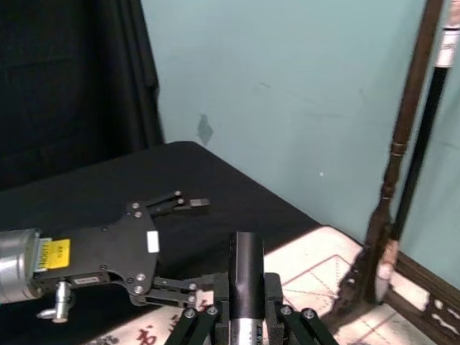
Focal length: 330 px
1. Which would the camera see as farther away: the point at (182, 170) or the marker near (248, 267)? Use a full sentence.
Of the point at (182, 170) and the marker near (248, 267), the camera is farther from the point at (182, 170).
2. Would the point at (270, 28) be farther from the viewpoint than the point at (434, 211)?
Yes.
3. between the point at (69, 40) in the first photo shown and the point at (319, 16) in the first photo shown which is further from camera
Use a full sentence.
Between the point at (69, 40) in the first photo shown and the point at (319, 16) in the first photo shown, the greater distance from the camera belongs to the point at (69, 40) in the first photo shown.
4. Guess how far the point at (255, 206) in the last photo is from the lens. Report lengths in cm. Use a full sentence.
The distance between the lens and the point at (255, 206) in the last photo is 53.0 centimetres.
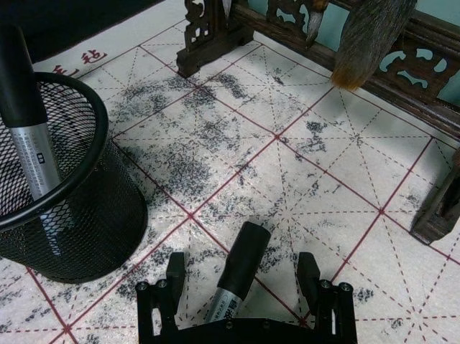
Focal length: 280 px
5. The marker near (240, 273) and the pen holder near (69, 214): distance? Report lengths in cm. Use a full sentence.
From the marker near (240, 273) to the pen holder near (69, 214) it is 9.8 centimetres.
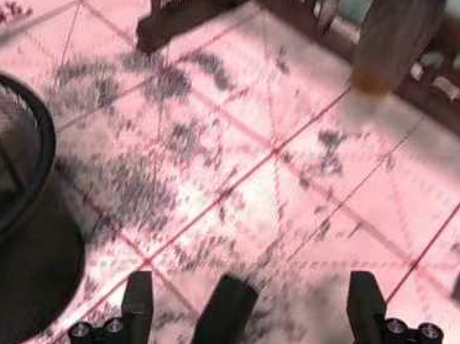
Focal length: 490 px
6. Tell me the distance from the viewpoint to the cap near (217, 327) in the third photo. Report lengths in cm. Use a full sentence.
The depth of the cap near (217, 327) in the third photo is 21.8 centimetres.
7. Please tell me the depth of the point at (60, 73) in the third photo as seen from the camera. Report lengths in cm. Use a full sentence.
The camera depth at the point at (60, 73) in the third photo is 31.6 centimetres.
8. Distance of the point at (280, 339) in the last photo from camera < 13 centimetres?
No.
